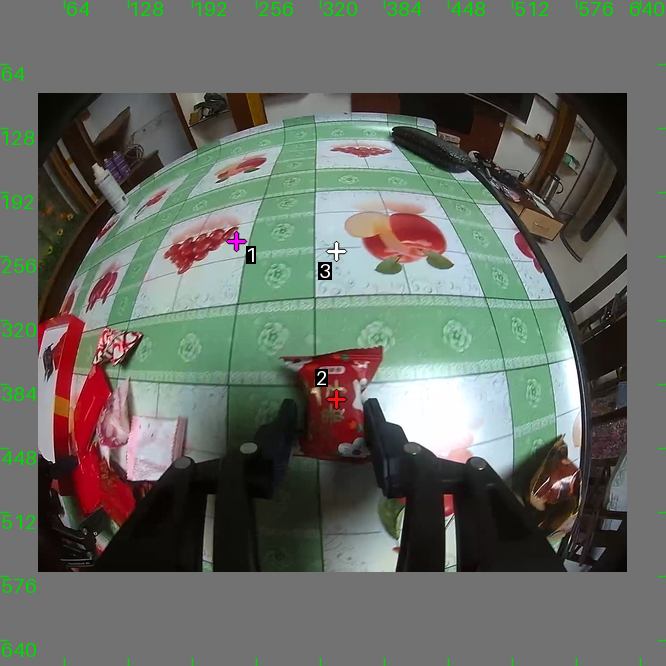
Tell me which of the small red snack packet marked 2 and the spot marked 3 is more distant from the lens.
The spot marked 3
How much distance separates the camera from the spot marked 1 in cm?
About 18.0 centimeters
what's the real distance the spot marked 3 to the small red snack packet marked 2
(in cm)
About 11.8 centimeters
